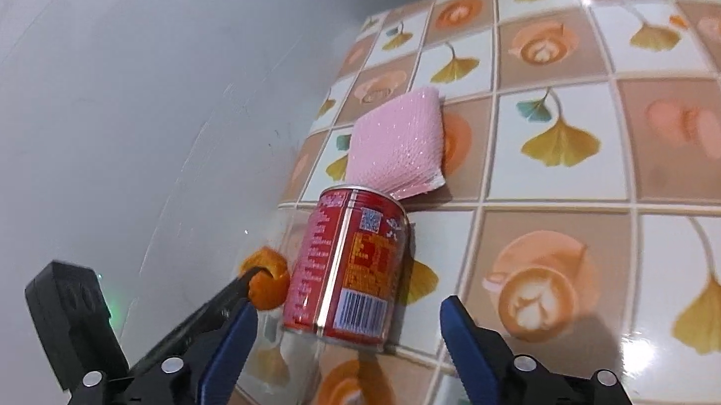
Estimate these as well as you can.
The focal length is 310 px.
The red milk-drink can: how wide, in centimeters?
6.1

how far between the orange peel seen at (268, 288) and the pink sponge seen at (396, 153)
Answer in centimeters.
13.0

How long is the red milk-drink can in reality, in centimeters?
9.1

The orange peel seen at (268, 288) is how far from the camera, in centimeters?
18.1

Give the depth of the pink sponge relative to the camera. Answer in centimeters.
22.0

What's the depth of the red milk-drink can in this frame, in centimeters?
16.4

